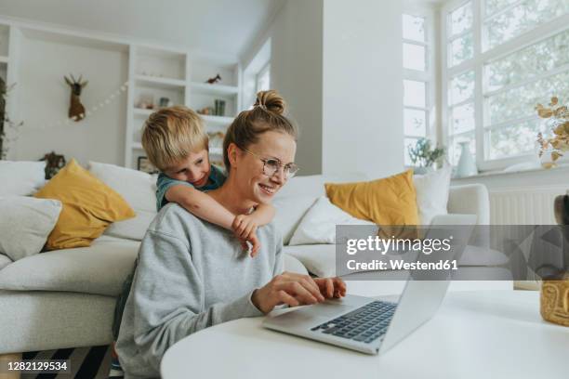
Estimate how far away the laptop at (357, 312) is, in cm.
60.7
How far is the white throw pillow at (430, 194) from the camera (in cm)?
241.6
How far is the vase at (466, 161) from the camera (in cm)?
371.9
